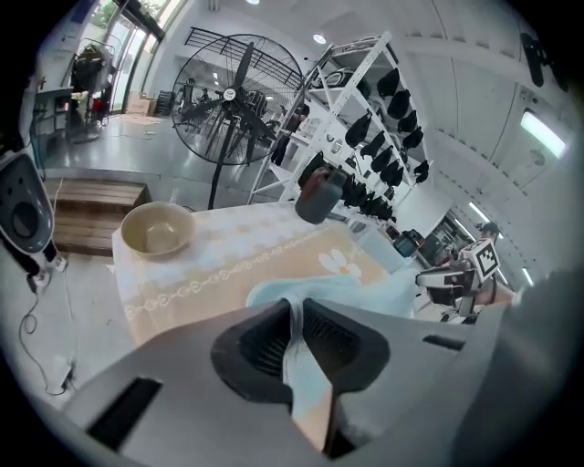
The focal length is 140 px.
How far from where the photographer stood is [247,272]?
24.5 cm

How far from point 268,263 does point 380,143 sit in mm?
1149

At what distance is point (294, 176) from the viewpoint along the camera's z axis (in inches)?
34.60

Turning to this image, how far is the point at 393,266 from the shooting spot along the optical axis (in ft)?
4.43

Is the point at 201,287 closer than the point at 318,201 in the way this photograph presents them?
Yes

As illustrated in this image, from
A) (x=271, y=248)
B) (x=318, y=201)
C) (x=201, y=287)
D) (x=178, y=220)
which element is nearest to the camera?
(x=201, y=287)

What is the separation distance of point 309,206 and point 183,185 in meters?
1.38

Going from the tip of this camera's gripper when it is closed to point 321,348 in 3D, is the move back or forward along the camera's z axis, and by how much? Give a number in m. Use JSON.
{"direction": "back", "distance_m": 0.030}

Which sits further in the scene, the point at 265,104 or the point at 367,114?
the point at 265,104

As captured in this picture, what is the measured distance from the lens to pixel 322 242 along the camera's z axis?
0.47m

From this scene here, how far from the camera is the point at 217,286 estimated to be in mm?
196

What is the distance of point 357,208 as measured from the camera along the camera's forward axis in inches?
56.99

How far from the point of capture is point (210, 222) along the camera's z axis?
0.940ft

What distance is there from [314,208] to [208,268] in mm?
387

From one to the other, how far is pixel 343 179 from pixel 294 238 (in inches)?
10.85

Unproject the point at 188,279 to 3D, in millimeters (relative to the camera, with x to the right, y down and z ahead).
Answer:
(-162, 75, 177)

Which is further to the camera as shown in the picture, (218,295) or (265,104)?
(265,104)

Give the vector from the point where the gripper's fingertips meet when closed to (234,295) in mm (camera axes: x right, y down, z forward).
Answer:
(-101, 50, 89)

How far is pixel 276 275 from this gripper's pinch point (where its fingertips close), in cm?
17.2

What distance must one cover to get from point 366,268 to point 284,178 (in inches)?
37.98

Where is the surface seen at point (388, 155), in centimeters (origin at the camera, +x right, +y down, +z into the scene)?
(83.3, -66.7, 97.9)

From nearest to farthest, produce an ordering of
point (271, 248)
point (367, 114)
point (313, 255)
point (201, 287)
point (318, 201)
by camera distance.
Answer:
point (201, 287), point (271, 248), point (313, 255), point (318, 201), point (367, 114)

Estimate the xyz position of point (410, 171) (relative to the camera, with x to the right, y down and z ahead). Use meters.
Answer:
(1.752, -0.894, 1.606)

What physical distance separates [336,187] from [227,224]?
1.216 ft

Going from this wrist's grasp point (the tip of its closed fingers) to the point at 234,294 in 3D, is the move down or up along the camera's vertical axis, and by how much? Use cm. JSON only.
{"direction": "down", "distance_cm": 4.8}

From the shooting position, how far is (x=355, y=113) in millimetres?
847

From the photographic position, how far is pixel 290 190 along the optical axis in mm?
945
